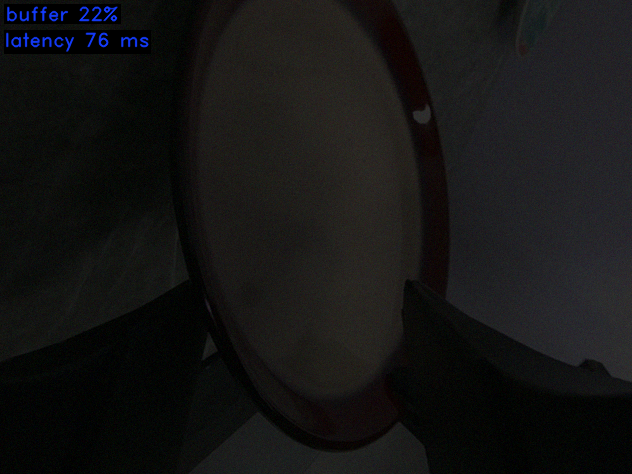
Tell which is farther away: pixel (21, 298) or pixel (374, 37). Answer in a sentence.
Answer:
Pixel (374, 37) is further.
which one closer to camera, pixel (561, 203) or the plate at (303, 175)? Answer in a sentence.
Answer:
The plate at (303, 175) is in front.
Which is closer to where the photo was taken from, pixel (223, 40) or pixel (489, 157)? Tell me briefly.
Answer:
Pixel (223, 40), it seems.
